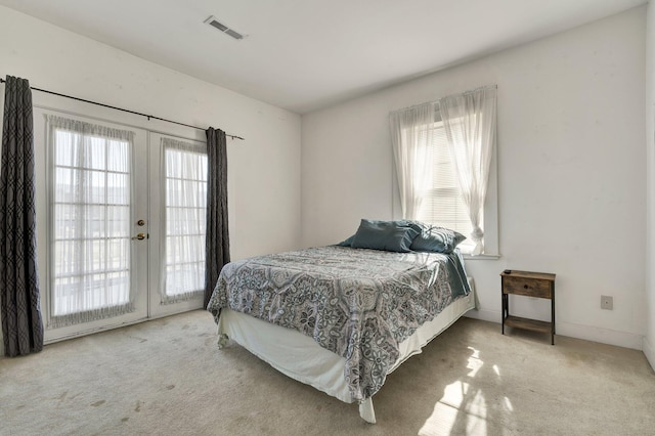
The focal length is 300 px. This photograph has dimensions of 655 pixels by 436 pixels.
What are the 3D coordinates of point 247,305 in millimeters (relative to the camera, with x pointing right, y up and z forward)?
(-603, -656, 2213)

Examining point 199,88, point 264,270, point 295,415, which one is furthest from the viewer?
point 199,88

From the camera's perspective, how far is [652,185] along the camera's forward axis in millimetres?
2182

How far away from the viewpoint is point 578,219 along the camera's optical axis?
2641 mm

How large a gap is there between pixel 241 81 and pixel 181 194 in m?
1.59

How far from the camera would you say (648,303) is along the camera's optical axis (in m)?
2.31

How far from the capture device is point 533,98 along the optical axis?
2.86 m

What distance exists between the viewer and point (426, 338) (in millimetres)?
2184

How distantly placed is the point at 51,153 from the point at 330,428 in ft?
10.3

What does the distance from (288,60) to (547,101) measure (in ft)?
8.58

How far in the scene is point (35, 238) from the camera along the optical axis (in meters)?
2.43

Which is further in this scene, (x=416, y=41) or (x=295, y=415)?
(x=416, y=41)

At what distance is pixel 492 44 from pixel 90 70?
390 cm

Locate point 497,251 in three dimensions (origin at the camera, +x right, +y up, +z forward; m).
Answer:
(1.75, -0.34, 3.03)

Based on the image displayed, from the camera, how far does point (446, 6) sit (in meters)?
2.37

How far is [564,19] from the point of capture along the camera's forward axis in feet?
8.38

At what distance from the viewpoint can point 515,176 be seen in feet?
9.71

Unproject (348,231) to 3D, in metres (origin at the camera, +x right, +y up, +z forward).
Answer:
(0.30, -0.20, 4.27)

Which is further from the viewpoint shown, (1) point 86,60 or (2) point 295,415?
(1) point 86,60

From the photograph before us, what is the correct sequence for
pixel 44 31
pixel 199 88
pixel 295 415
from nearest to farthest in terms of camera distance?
pixel 295 415
pixel 44 31
pixel 199 88

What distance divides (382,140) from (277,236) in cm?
212

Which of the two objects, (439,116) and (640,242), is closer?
(640,242)

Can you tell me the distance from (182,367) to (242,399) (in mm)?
680
